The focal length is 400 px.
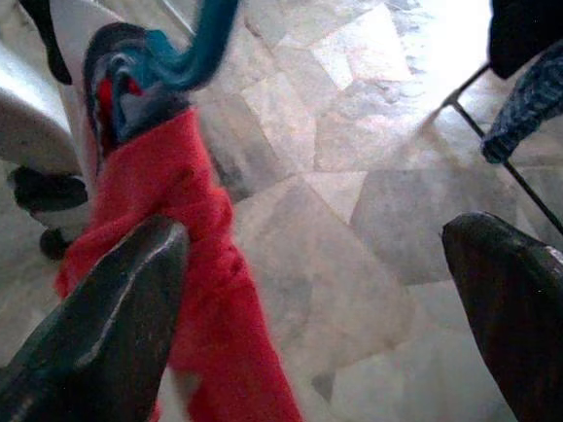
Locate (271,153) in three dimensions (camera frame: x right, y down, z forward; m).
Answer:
(-0.023, -0.130, 0.893)

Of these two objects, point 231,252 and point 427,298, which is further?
point 427,298

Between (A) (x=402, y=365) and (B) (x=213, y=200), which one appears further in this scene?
(A) (x=402, y=365)

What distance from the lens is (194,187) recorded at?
0.107m

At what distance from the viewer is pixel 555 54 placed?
1.558ft

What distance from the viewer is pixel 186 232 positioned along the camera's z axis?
0.092 metres

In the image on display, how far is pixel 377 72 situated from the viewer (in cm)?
105.7

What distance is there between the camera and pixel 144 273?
7.1 centimetres

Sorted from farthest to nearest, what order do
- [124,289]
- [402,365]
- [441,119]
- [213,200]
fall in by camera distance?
[441,119] → [402,365] → [213,200] → [124,289]

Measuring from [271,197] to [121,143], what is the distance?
0.737m

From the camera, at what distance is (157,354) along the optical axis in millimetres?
78

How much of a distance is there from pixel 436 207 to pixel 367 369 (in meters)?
0.412

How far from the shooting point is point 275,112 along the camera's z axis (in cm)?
93.5

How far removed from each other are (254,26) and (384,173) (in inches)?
20.13

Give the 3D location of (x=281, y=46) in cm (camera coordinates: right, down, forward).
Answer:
(-0.1, -42.8, 101.5)

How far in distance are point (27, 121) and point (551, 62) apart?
0.575 metres

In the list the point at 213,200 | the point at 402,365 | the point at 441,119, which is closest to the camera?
the point at 213,200

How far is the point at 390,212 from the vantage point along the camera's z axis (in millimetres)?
906

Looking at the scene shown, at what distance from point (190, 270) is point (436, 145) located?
1013 mm

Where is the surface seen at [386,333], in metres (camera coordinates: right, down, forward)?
(0.218, 0.254, 0.813)

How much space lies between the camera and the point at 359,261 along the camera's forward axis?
84.9 centimetres

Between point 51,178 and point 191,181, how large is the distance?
1.134 ft
